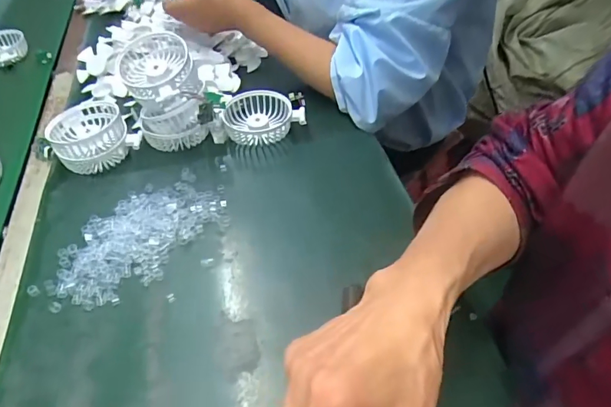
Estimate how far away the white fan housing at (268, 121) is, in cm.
58.7
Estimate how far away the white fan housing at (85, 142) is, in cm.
56.0
